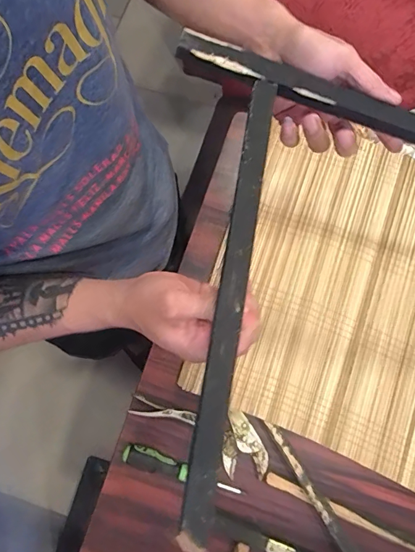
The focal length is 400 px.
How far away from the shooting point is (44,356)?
136.0cm

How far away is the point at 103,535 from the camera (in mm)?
611

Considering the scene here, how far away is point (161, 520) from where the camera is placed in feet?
1.99

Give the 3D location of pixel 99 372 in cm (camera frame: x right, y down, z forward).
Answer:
(-36.8, 32.8, 135.5)

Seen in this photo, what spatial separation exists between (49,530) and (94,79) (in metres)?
1.48

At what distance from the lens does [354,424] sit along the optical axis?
0.63 metres

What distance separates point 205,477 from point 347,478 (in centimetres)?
47.3

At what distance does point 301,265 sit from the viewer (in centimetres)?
67.0

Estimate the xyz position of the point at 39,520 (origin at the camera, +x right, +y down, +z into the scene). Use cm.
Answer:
(-55.5, 80.7, 132.9)

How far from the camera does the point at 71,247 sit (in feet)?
1.28

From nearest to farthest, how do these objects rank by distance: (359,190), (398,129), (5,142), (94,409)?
(5,142) < (398,129) < (359,190) < (94,409)

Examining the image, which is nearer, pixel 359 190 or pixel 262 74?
pixel 262 74

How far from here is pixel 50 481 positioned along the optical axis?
130.7 cm

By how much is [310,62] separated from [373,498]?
24.04 inches

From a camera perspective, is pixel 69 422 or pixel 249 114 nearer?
pixel 249 114

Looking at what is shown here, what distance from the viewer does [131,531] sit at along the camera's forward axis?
0.61 m

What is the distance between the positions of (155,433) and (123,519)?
0.13 metres

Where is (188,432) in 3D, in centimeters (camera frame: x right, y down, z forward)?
(-3.1, 24.7, 63.9)

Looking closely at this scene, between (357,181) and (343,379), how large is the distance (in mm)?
338

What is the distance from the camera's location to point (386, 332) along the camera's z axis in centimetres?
65.4

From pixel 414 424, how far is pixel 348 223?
33.1 cm

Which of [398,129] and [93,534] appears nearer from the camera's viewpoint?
[398,129]

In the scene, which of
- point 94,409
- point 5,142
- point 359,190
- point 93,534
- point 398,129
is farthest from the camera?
point 94,409
